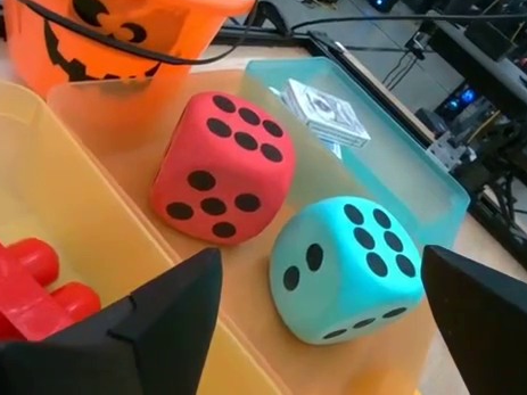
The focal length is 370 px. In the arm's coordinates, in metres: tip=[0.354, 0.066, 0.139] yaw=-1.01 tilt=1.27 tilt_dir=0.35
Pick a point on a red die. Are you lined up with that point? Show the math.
Red die: pixel (220, 189)
Going straight down, the gripper lands: below the image
Gap right in the image ≈ -0.008 m
Gap up in the image ≈ 0.104 m
Image right, in the arm's axes = (cos(yaw), sin(yaw)) = (cos(-1.01), sin(-1.01)) = (0.532, -0.847)
Image up, in the arm's axes = (-sin(yaw), cos(yaw)) = (0.847, 0.532)
Move = gap right * image right + gap up * image up = -0.008 * (0.532, -0.847) + 0.104 * (0.847, 0.532) = (0.084, 0.062) m
Goal = tip + move = (0.354, 0.066) + (0.084, 0.062) = (0.438, 0.128) m
Distance to move = sqrt(0.084^2 + 0.062^2) = 0.104 m
Lined up (within 0.02 m)? 0.104 >= 0.02, so no
